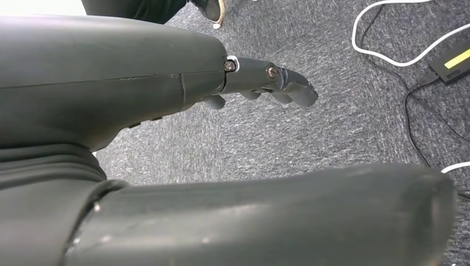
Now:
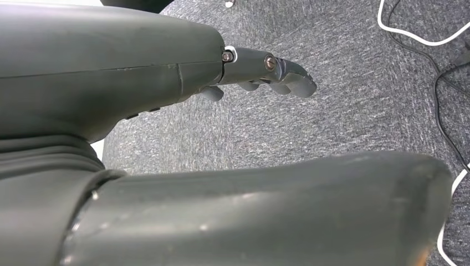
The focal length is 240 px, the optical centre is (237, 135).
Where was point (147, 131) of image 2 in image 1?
[139, 148]
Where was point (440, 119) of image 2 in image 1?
[411, 134]
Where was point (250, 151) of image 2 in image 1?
[238, 167]
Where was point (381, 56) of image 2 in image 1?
[356, 75]
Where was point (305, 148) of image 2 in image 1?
[290, 163]
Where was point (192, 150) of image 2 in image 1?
[182, 166]
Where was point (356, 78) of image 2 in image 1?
[335, 96]
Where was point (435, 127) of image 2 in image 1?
[407, 141]
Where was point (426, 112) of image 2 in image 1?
[398, 127]
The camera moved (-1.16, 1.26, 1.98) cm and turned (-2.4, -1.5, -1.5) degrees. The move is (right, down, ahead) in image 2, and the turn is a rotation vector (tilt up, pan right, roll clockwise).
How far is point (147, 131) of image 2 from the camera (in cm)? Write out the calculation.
In image 1: (139, 148)
Lens distortion: small
Without the rotation = (139, 148) rotated by (2.4, 1.5, 1.5) degrees = (146, 135)
Shift in y = 135 − 131 = 4 px, too small to triangulate
Estimated depth ≈ 69.7 cm
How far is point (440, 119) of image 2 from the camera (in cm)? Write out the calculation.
In image 1: (411, 134)
Lens distortion: small
Without the rotation = (411, 134) rotated by (2.4, 1.5, 1.5) degrees = (421, 129)
Shift in x = 421 − 440 = -19 px
Pixels from centre = 421 − 237 = 184 px
Depth = (focal length × move right − pixels from centre × move ahead) / shift = (240 × (-1.16) − 184 × 1.98) / (-19) = (-278.4 − 364.32) / (-19) = -642.72 / (-19) = 33.8 cm
